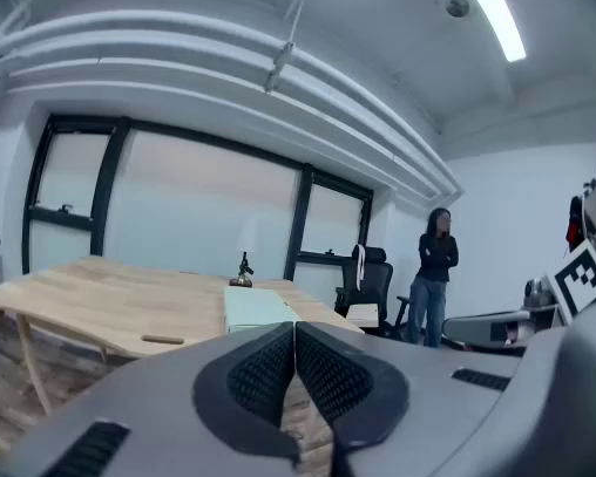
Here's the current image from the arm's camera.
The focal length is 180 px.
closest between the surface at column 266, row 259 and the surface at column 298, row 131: the surface at column 298, row 131
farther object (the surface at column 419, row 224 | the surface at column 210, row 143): the surface at column 419, row 224
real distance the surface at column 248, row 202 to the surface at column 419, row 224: 2.1 metres
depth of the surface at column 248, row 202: 1.4 metres
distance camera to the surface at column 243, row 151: 1.4 metres
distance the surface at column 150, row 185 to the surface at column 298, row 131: 1.2 metres
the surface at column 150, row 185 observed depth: 1.1 metres
